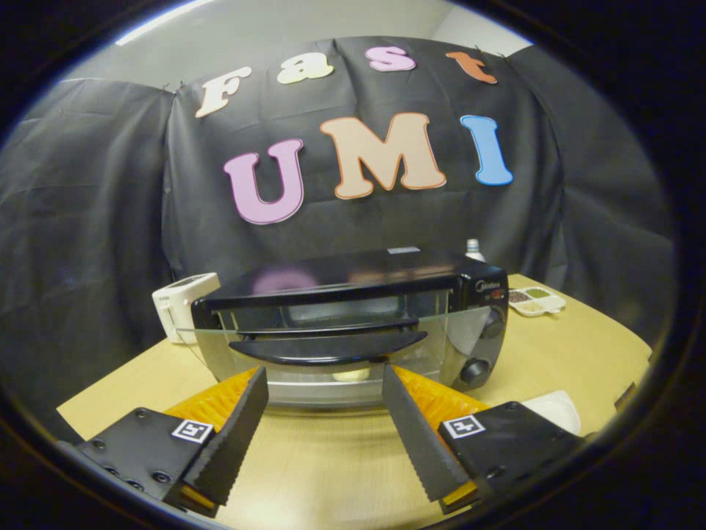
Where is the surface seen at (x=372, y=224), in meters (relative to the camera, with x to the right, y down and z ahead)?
(0.060, -0.142, 0.720)

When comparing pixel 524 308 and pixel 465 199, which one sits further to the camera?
pixel 465 199

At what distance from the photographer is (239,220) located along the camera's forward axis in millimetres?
758

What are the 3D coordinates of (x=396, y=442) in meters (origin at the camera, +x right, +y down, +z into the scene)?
(0.059, 0.236, 0.204)

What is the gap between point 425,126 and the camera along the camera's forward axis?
0.635m

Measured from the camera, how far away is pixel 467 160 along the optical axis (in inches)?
25.94

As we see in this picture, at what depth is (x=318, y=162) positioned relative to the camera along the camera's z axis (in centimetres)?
68.3

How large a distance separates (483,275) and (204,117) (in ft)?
3.777

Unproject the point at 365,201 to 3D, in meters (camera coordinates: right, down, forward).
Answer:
(0.039, -0.220, 0.703)

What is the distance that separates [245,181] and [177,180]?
0.349m

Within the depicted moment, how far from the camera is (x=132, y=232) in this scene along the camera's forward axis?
617 mm

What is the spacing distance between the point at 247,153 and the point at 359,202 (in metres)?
0.452

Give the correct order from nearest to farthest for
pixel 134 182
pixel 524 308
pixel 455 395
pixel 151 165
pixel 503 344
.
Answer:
pixel 455 395, pixel 503 344, pixel 524 308, pixel 134 182, pixel 151 165

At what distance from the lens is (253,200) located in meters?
0.735

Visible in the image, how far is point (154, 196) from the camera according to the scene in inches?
27.90

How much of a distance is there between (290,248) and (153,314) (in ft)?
2.111

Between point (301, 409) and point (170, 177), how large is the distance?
3.542ft

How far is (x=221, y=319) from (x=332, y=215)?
21.72 inches

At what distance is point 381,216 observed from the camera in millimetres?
713

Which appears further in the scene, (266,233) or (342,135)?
(266,233)

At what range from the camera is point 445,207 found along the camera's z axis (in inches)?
27.65

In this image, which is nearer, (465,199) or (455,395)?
(455,395)

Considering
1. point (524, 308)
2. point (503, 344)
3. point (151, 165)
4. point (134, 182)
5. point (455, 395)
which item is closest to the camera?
point (455, 395)
